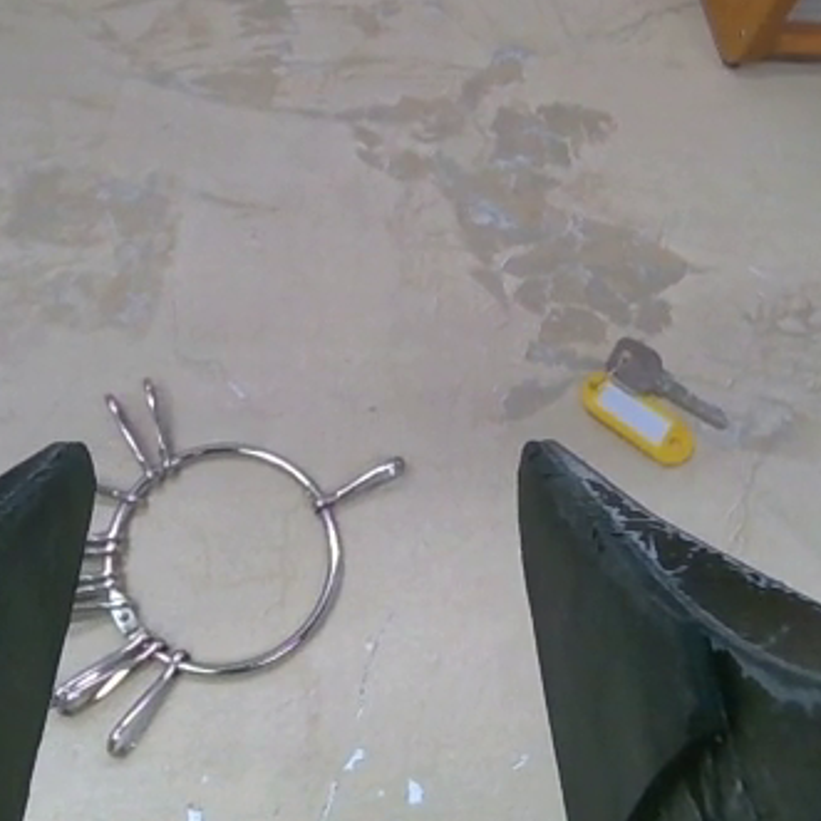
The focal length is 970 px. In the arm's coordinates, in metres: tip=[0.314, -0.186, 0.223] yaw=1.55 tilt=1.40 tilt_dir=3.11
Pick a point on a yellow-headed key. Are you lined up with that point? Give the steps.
Yellow-headed key: pixel (646, 415)
Spot straight below the gripper: (286, 711)
Gap right in the image: about 0.141 m
Gap up in the image: about 0.112 m
Image right, in the arm's axes = (cos(yaw), sin(yaw)) = (cos(1.55), sin(1.55)) = (0.021, 1.000)
Image up, in the arm's axes = (-sin(yaw), cos(yaw)) = (-1.000, 0.021)
Move = gap right * image right + gap up * image up = 0.141 * (0.021, 1.000) + 0.112 * (-1.000, 0.021) = (-0.109, 0.143) m
Target = tip + move = (0.314, -0.186) + (-0.109, 0.143) = (0.205, -0.043) m
Distance to move = sqrt((-0.109)^2 + 0.143^2) = 0.180 m
Lined up (within 0.02 m)? 0.180 >= 0.02, so no
